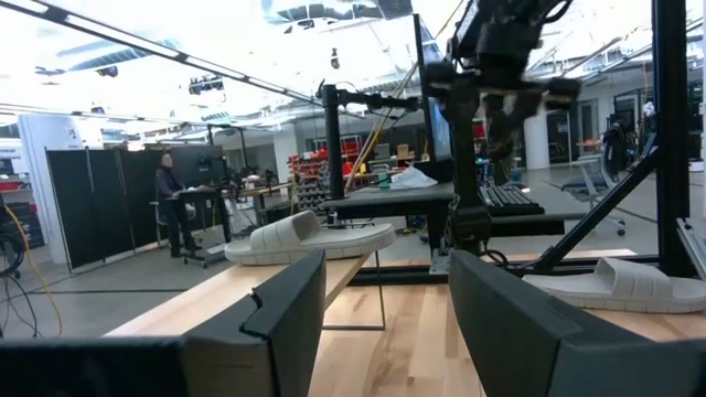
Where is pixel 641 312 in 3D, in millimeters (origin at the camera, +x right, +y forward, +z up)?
(491, 607, -191)

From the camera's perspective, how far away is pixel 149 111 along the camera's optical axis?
5194 mm

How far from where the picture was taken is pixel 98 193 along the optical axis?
4510 mm

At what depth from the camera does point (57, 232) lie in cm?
423.7

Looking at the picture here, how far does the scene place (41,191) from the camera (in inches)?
167.74

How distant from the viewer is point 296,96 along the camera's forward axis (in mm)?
5271

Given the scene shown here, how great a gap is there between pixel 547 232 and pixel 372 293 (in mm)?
643

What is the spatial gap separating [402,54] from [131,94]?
12.656 feet

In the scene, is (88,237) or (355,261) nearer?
(355,261)

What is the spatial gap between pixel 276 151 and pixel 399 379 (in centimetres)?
504.3

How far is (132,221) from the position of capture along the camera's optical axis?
4.793m

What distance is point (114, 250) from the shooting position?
4606 mm

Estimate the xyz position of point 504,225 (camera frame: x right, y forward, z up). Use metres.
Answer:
(0.487, 1.168, -0.077)

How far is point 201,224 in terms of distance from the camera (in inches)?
181.70

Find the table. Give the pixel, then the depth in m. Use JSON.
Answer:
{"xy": [414, 320], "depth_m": 0.708}

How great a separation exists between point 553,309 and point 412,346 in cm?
59.2

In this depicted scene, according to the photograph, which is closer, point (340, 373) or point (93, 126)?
point (340, 373)

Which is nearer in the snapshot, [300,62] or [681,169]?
[681,169]
